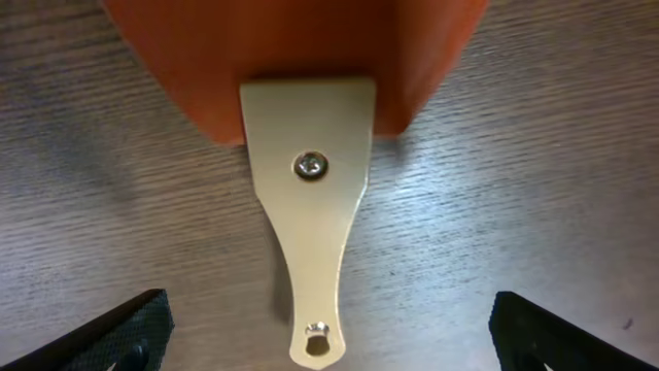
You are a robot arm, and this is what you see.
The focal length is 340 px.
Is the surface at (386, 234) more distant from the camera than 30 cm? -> no
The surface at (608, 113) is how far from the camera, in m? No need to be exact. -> 0.12 m
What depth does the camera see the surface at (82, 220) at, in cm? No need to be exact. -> 12 cm
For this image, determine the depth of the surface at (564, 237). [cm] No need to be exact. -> 15 cm
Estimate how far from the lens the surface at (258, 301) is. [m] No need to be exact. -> 0.15 m
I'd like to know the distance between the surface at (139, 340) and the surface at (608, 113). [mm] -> 161 mm
